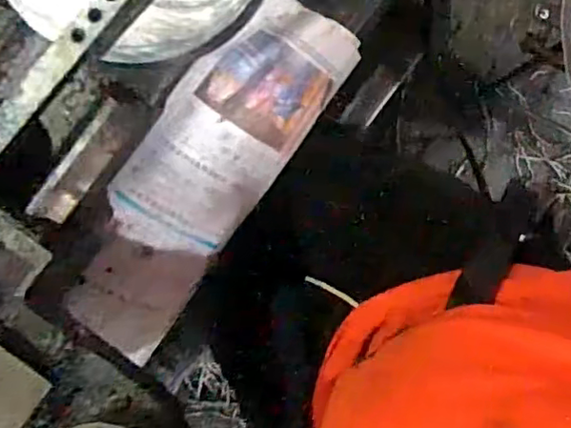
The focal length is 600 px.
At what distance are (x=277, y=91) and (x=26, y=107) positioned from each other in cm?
18.5

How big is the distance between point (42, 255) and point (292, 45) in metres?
0.242

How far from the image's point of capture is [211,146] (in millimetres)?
544

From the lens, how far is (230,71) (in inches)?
20.91

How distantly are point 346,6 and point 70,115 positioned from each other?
24.5 centimetres

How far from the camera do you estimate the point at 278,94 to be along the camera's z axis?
0.539 meters

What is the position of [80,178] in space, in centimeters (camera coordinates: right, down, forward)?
(-13.8, -2.8, 48.1)

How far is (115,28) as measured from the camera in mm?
444

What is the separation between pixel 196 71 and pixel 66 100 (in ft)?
0.322

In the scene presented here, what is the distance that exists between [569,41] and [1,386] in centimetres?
54.2

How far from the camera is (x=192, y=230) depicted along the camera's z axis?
0.576m

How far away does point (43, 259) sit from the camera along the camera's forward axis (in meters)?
0.484

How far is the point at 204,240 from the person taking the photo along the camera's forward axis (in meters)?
0.585

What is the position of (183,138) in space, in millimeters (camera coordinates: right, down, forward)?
(-80, -65, 543)

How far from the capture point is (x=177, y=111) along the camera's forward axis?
0.541 metres

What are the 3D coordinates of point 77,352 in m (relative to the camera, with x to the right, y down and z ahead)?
(-0.135, 0.093, 0.475)

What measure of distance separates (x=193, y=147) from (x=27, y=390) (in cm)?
20.9

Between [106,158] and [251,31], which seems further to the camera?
[251,31]

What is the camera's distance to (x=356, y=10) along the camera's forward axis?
553 mm
